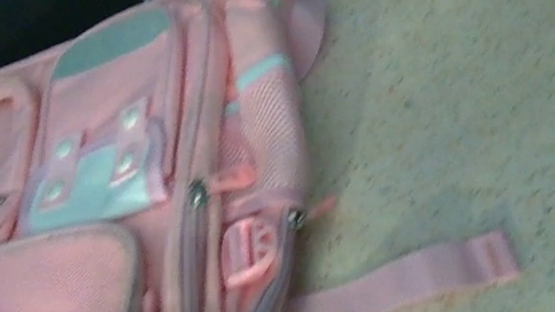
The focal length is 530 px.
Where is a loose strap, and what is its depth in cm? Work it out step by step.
Location: (402, 280)
Endpoints: (386, 264), (400, 308)
Apparent size = √((400 - 386)² + (308 - 264)²) = 46 px
Real size ≈ 2.5 cm
Depth = focal length · real size / apparent size = 530 · 2.5 / 46 = 28.8 cm
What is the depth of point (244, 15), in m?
0.329
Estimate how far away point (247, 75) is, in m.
0.306
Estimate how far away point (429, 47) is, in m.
0.339
